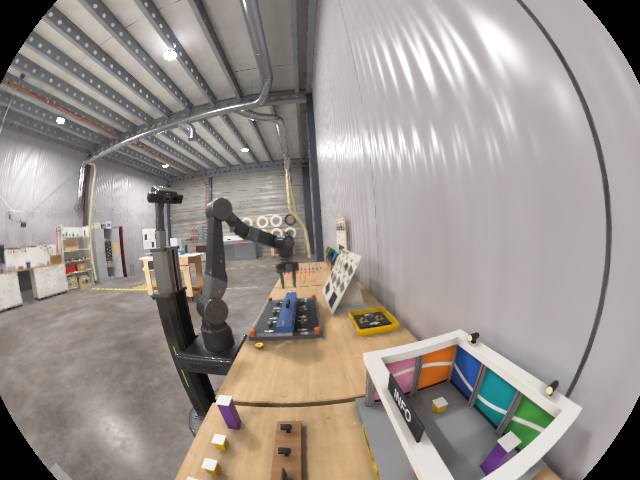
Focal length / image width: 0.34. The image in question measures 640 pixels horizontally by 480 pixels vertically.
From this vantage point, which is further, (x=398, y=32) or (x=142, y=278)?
(x=142, y=278)

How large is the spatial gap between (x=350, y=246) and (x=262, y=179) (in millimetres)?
10072

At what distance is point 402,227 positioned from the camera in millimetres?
769

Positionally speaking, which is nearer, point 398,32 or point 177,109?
point 398,32

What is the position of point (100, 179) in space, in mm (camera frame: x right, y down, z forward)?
(-8703, -2399, 5043)

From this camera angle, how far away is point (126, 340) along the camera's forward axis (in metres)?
1.761

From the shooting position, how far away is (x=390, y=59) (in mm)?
598

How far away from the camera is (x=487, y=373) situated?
248 mm

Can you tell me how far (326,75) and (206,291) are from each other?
8.913 ft

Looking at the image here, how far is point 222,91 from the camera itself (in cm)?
431.7

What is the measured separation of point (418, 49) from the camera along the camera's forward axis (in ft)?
1.362

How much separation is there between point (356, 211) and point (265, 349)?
111.5cm

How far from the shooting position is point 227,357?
0.729m

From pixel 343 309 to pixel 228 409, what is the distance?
764mm

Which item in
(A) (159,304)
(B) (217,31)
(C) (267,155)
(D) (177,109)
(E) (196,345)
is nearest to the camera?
(A) (159,304)

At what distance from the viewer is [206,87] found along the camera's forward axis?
3.901 metres

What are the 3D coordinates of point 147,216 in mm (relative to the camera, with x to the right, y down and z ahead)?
(-8821, -1202, 8449)

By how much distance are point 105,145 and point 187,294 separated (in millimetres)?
6554

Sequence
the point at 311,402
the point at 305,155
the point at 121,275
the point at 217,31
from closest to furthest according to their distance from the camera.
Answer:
the point at 311,402 → the point at 217,31 → the point at 121,275 → the point at 305,155

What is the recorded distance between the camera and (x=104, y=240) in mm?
5008

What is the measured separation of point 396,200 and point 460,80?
53.2 cm

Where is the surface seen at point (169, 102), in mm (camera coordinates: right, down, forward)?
(-4166, -3806, 4033)

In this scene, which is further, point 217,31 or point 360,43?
point 217,31
